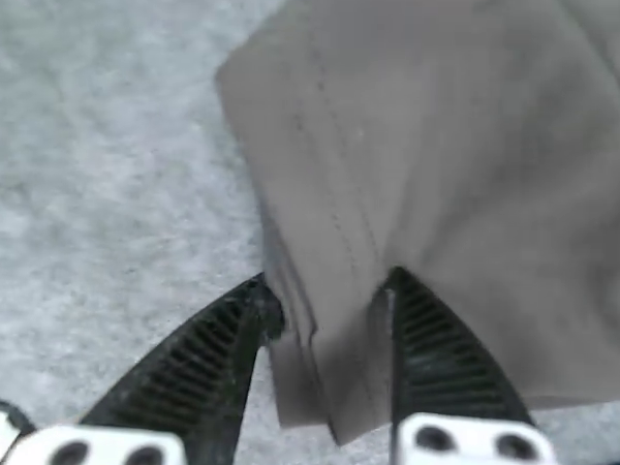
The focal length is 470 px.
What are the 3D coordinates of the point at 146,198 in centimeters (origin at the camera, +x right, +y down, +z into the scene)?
(-3.9, -0.8, 11.1)

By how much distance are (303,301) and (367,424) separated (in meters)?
0.05

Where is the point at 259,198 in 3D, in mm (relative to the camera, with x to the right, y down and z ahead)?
(-12, -8, 111)

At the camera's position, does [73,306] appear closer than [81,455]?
No

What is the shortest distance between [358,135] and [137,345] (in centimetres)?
8.4

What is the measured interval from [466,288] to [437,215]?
0.073ft

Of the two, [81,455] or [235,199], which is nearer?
[81,455]

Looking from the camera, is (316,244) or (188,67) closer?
(188,67)

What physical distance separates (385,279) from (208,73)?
0.07m

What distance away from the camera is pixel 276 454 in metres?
0.15

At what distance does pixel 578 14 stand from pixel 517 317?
7.4 centimetres

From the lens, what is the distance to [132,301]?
12.4 cm

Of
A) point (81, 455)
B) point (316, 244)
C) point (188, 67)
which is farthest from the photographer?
point (316, 244)

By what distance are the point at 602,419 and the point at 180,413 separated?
0.13 metres

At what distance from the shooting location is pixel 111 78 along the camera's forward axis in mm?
97

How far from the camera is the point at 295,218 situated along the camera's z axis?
11.4 centimetres

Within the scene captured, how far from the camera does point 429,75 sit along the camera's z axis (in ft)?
0.34

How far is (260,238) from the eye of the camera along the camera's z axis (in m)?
0.12

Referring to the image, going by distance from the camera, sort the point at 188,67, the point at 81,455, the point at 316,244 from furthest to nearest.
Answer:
the point at 316,244 → the point at 188,67 → the point at 81,455

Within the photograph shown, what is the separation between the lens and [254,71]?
0.323 ft

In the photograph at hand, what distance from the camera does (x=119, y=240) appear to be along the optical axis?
116 millimetres

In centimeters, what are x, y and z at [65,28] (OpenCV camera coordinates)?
(-4.9, -4.1, 9.3)

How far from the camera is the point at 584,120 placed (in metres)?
0.10
